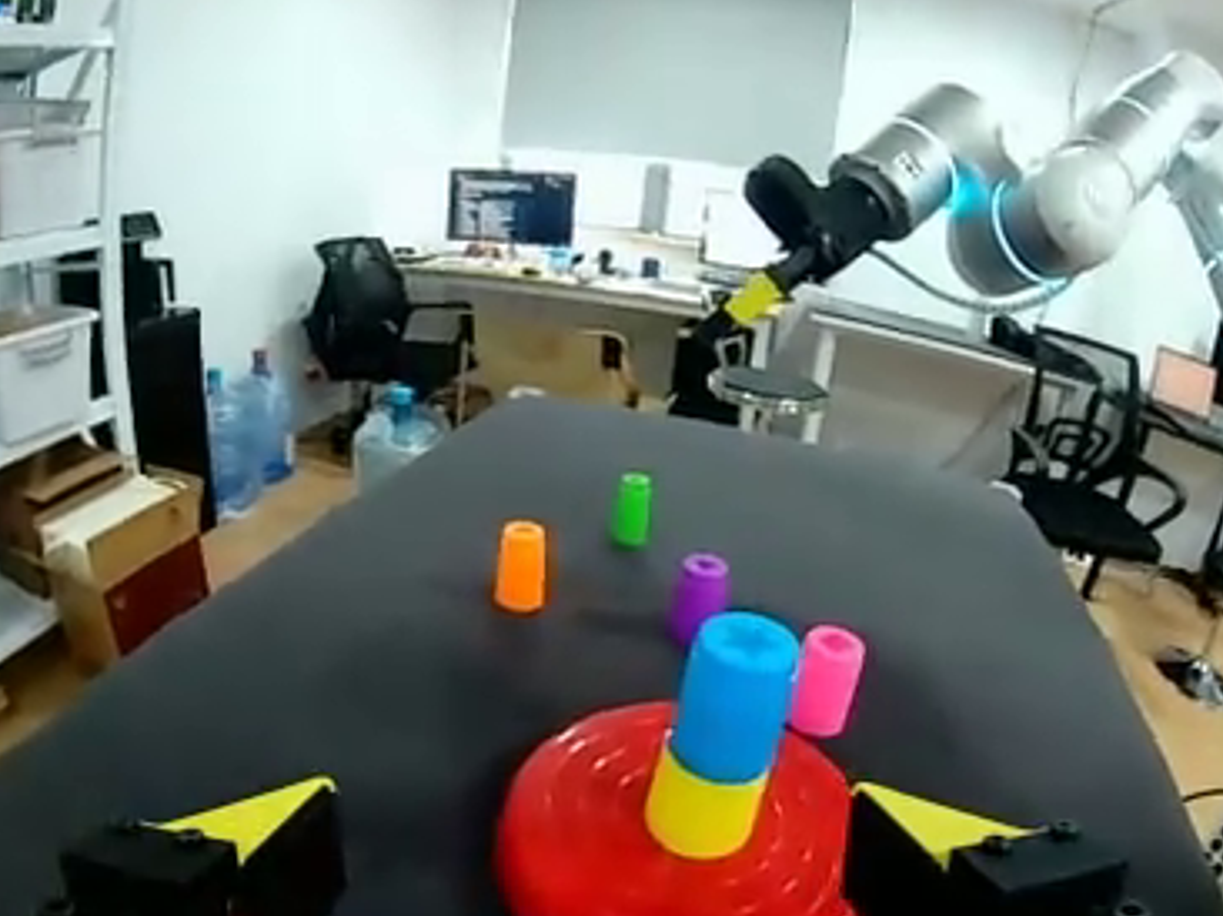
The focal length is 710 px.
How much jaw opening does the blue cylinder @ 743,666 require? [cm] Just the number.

3.9

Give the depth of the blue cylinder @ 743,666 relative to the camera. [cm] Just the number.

24.6

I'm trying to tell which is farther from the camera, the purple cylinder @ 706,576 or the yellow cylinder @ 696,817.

purple cylinder

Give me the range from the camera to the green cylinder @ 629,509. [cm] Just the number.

58.8

